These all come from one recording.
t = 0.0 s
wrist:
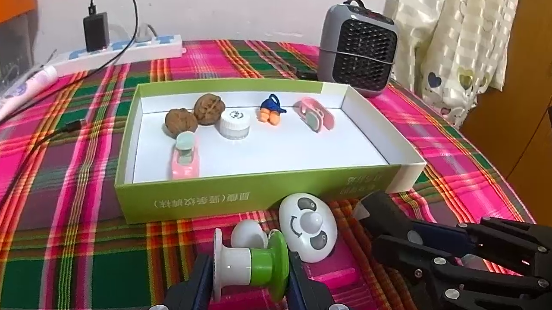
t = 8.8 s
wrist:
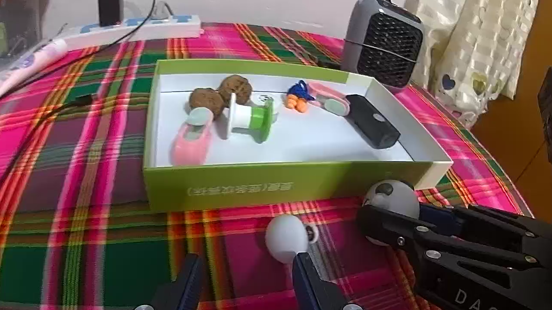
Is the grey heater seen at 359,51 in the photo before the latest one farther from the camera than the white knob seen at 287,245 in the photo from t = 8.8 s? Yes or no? yes
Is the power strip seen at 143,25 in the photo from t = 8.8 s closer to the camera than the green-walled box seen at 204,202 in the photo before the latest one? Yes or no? no
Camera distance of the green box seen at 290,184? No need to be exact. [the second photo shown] 6 in
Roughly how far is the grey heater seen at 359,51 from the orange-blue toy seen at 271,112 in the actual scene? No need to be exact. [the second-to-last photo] 7 in
